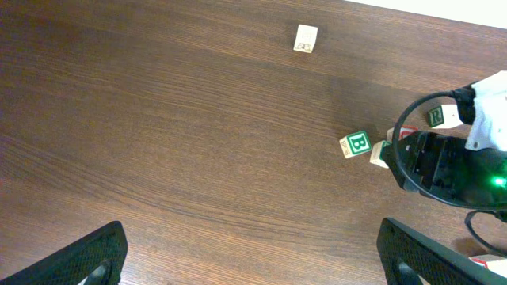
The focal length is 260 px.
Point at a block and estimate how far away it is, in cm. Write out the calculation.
Location: (356, 146)
Edges: (342, 148), (368, 139)
Size in the image = √((368 − 342)² + (148 − 139)²) = 28 px
Actual size ≈ 3.9 cm
Distance = focal length × actual size ÷ size in the image = 260 × 3.9 ÷ 28 = 36.2 cm
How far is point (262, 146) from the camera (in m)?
0.400
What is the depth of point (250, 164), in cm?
39.4
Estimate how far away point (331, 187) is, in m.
0.385
